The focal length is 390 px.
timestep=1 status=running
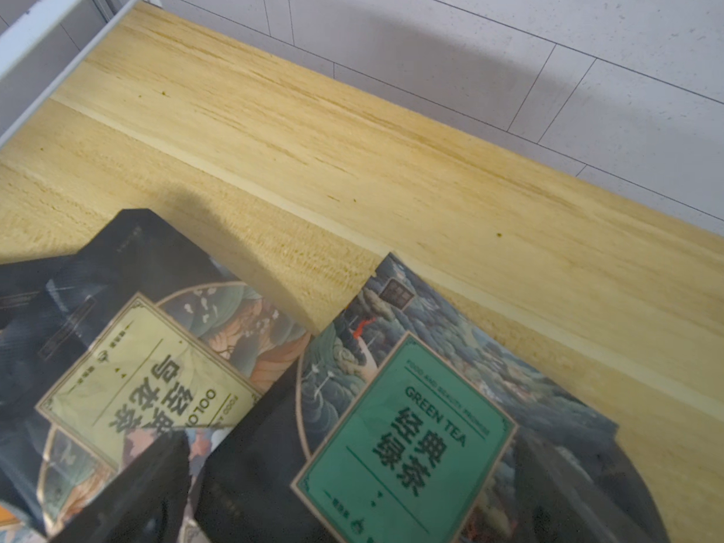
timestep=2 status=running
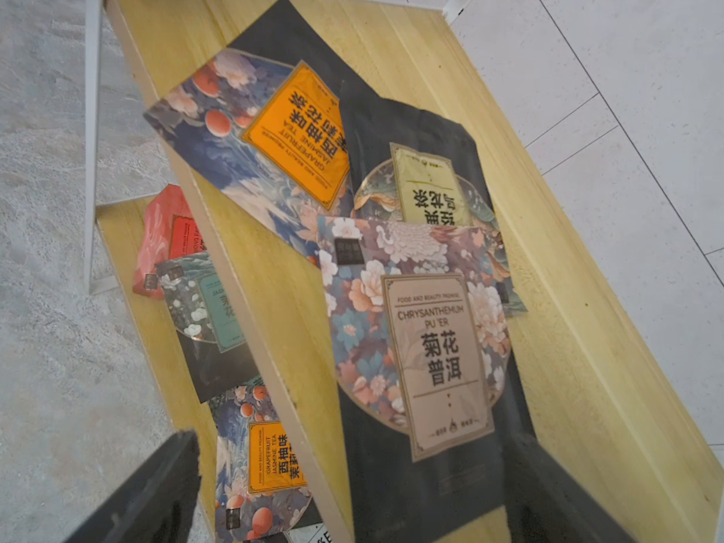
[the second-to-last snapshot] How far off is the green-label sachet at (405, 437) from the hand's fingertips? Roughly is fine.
My estimate: 17 mm.
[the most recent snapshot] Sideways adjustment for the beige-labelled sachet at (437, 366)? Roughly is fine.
It comes to 28 mm right.
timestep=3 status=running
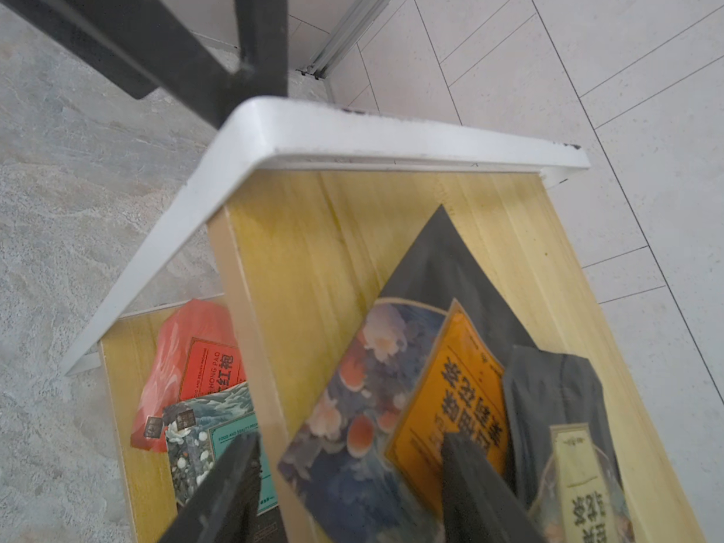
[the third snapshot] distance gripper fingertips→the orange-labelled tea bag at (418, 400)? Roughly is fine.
The orange-labelled tea bag at (418, 400) is 20 mm away.
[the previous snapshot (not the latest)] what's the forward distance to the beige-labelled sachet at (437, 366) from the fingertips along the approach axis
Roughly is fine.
Approx. 34 mm.
